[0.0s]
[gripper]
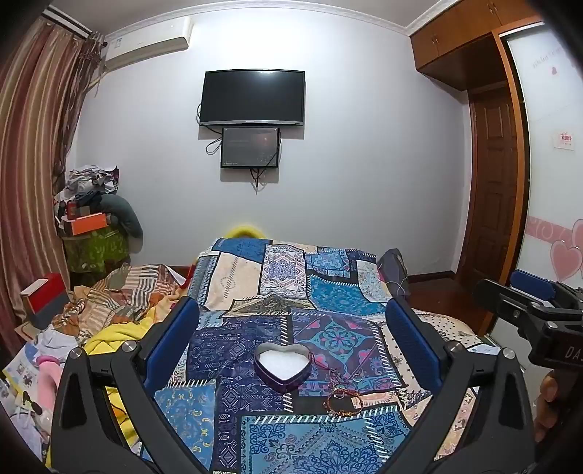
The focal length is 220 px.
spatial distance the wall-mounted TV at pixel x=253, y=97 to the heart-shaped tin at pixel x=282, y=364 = 155.7cm
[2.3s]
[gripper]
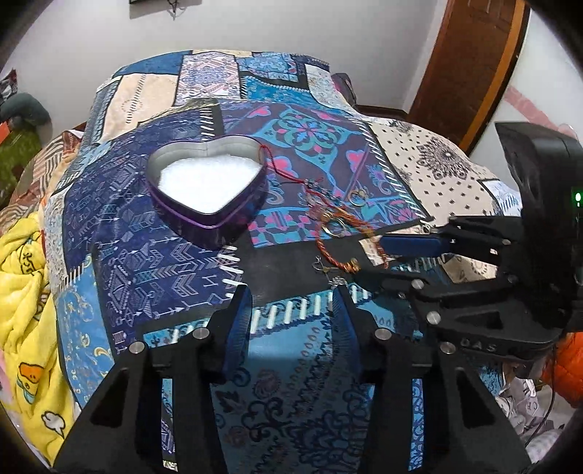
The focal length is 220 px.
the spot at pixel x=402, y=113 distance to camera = 184.2cm
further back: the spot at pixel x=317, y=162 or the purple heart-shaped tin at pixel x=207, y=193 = The spot at pixel x=317, y=162
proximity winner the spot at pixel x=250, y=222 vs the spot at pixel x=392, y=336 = The spot at pixel x=392, y=336
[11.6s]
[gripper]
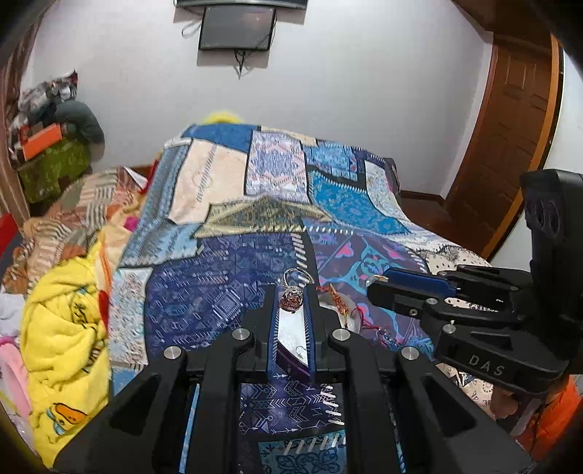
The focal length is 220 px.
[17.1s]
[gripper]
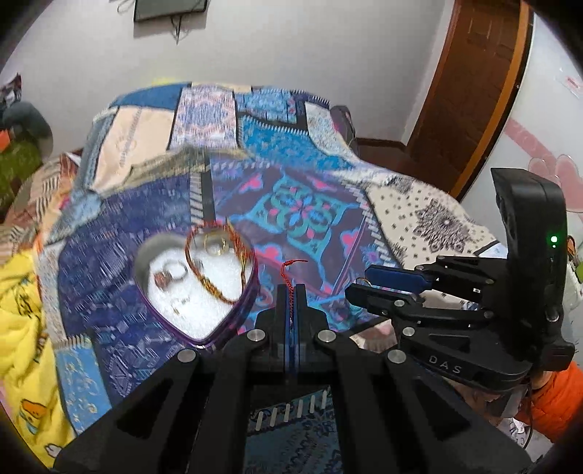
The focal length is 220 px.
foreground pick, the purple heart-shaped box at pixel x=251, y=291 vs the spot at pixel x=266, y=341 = The spot at pixel x=266, y=341
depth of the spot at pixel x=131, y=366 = 11.6cm
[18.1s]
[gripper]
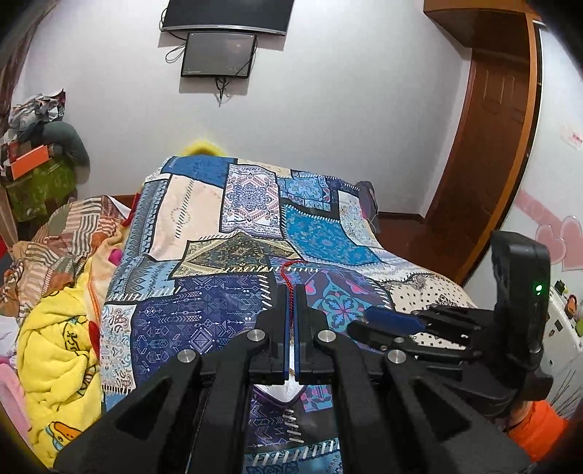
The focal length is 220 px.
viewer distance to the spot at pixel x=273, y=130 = 131.5cm
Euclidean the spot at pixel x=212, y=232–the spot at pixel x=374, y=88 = 150.0cm
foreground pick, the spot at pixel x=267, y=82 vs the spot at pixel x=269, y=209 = The spot at pixel x=269, y=209
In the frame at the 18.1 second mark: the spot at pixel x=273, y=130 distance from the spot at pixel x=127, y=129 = 96.9cm
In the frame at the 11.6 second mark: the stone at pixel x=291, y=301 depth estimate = 12.0cm
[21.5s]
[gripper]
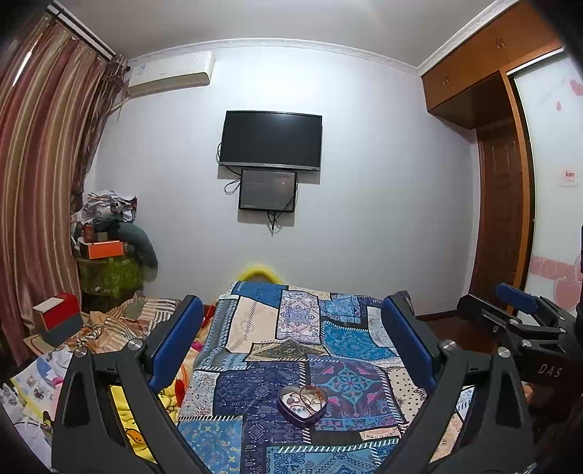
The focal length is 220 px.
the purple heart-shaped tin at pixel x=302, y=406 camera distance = 34.6cm
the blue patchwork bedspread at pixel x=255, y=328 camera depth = 75.5cm
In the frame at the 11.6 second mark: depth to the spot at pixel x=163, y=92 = 97.3cm
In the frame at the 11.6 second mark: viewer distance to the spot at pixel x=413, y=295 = 12.1cm
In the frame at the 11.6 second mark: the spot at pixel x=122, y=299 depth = 22.5cm
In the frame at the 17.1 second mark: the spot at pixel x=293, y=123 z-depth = 61.3cm
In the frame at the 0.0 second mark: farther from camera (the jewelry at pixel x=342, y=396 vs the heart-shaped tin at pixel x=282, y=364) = The heart-shaped tin
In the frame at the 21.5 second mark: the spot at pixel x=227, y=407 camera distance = 34.8cm
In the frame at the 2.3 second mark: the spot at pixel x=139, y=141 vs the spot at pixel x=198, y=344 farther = The spot at pixel x=139, y=141
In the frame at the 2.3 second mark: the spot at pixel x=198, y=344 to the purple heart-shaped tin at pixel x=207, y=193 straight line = 11.2cm
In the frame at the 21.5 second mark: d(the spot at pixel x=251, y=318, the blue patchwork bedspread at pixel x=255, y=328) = 5.0cm
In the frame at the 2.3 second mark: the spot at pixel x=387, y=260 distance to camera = 17.0cm
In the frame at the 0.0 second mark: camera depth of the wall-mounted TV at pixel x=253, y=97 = 132.4cm
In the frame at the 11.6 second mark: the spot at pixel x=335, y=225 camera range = 37.4cm
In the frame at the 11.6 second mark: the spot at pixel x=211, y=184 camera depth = 50.0cm
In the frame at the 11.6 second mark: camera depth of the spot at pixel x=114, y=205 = 61.5cm
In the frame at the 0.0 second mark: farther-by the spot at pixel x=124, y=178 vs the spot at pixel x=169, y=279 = 42.4cm
